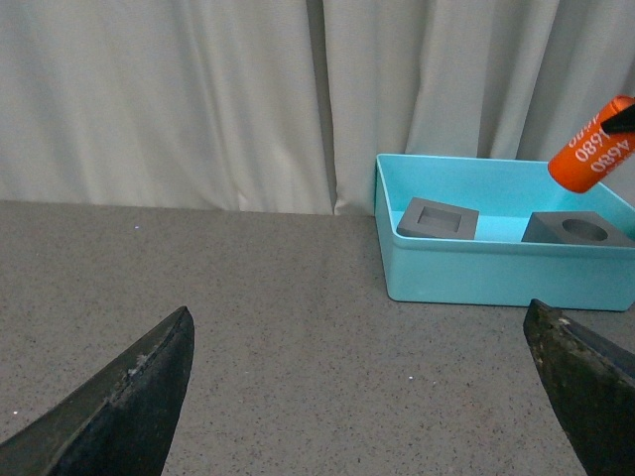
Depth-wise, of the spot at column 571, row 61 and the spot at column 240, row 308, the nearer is the spot at column 240, row 308.
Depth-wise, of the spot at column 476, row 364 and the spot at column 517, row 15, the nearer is the spot at column 476, row 364.
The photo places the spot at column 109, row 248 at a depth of 57.3 centimetres.
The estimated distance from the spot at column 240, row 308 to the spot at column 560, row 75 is 55.5 centimetres.
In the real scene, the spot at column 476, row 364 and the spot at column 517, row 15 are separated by 45.0 centimetres, point to point.
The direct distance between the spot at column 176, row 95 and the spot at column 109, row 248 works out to 24.2 centimetres.
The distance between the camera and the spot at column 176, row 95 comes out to 56.9 centimetres.
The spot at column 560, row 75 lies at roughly 56.7 centimetres from the camera.
